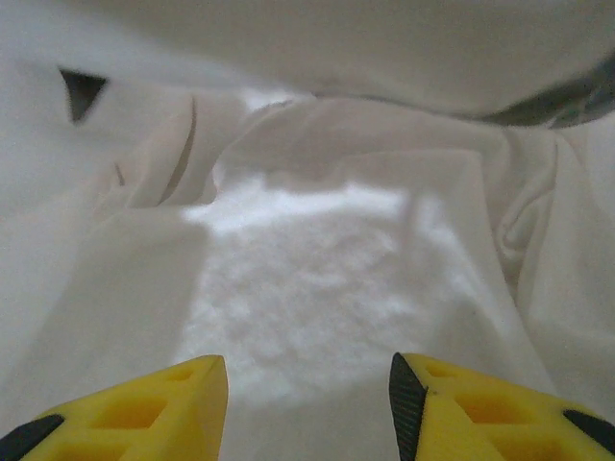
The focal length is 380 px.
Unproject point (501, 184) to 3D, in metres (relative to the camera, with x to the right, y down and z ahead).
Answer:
(0.096, -0.023, 0.182)

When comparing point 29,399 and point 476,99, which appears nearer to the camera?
point 29,399

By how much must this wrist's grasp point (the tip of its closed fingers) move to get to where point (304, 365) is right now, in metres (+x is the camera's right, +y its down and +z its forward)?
(-0.001, 0.017, 0.055)

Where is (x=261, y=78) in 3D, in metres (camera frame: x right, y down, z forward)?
(-0.028, -0.105, 0.258)

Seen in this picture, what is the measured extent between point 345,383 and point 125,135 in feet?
0.673

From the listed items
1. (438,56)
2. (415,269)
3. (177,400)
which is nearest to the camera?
(177,400)

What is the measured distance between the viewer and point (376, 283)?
16.3cm

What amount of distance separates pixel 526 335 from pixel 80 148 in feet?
0.880

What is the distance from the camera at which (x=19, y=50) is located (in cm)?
33.1

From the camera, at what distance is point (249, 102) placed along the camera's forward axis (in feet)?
0.803

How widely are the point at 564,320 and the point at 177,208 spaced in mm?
184

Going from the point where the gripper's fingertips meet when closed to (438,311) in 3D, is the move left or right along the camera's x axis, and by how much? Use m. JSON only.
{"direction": "right", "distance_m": 0.053}

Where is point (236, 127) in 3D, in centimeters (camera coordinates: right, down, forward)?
(-4.1, -6.5, 23.3)

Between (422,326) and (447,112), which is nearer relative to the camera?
(422,326)

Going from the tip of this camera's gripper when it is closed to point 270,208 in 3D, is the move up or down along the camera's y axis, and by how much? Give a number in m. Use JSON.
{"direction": "up", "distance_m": 0.047}

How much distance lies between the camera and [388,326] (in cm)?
15.2

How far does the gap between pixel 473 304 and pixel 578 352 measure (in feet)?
0.126

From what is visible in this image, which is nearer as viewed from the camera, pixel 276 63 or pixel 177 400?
pixel 177 400

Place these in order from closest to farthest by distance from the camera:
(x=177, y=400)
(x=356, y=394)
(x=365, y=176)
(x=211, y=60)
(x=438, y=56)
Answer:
(x=177, y=400), (x=356, y=394), (x=365, y=176), (x=438, y=56), (x=211, y=60)

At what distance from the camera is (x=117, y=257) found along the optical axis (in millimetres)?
190

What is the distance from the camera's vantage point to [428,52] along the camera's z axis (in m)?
0.248

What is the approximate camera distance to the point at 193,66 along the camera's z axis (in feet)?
0.911

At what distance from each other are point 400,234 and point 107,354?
0.458 feet

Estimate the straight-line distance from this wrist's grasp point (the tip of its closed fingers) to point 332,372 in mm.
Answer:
57

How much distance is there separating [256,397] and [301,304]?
1.60 inches

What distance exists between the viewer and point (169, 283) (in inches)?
6.97

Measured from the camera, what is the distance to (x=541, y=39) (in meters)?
0.238
